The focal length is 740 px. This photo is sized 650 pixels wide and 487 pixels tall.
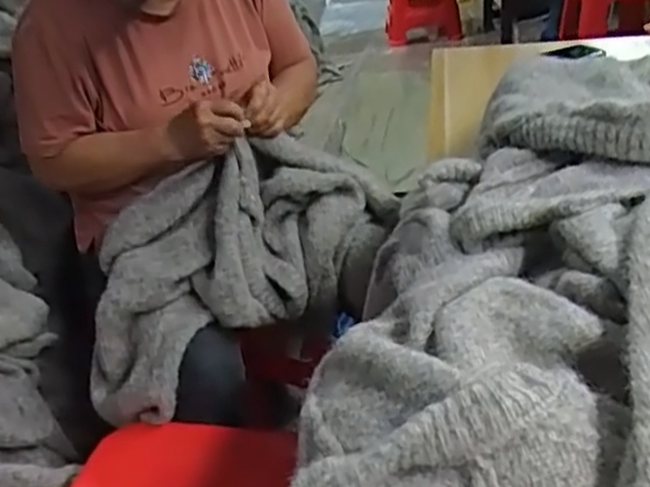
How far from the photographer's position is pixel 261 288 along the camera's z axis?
1.016 metres

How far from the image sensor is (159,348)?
95.0cm

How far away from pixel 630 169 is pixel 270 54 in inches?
24.78

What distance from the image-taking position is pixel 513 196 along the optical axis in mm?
670

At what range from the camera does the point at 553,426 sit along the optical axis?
0.431 metres

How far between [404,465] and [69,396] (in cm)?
87.3

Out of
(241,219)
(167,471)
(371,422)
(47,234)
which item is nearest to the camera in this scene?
(371,422)

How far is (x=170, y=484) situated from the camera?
2.878ft

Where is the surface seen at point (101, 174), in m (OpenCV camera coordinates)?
(-0.308, -0.095, 1.015)

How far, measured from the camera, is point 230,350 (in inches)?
37.78

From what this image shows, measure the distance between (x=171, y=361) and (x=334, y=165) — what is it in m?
0.349

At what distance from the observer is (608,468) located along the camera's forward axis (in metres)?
0.410

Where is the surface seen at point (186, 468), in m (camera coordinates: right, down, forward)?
(-0.167, 0.273, 0.893)

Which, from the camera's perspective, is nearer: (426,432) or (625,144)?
(426,432)

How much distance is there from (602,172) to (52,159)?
2.291 feet

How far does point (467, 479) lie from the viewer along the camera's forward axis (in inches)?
16.77

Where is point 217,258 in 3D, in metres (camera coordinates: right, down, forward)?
(-0.140, 0.020, 0.963)

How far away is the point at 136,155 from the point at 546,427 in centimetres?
71.9

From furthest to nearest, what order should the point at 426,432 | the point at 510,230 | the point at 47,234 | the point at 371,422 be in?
the point at 47,234 → the point at 510,230 → the point at 371,422 → the point at 426,432

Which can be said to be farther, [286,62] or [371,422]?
[286,62]

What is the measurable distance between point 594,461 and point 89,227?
35.02 inches

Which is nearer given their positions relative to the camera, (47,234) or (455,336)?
(455,336)

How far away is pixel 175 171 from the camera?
1.013m
